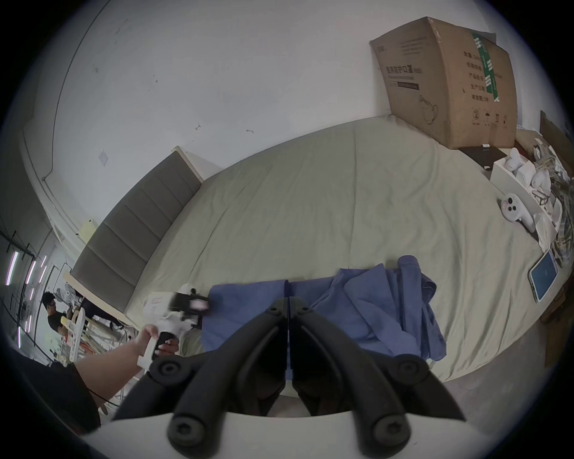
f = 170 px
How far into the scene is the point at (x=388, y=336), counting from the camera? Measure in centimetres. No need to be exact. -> 18 centimetres
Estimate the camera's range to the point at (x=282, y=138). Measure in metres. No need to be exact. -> 1.03 metres
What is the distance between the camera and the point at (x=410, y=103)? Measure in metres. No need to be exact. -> 0.52 metres
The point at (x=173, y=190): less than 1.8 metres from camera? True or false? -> true
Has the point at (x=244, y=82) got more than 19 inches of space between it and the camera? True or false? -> true
